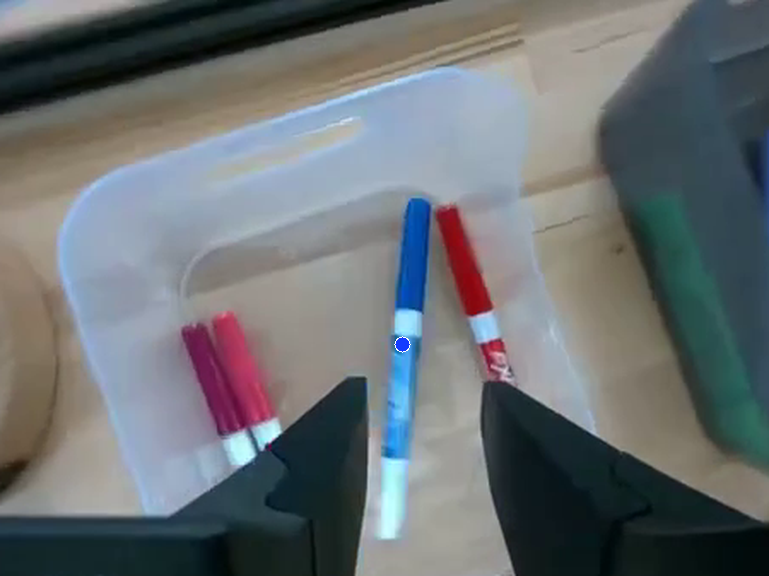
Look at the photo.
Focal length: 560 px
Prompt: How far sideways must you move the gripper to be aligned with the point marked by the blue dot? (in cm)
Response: 0.4 cm to the left

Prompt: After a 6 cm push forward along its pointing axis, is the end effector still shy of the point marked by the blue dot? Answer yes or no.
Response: yes

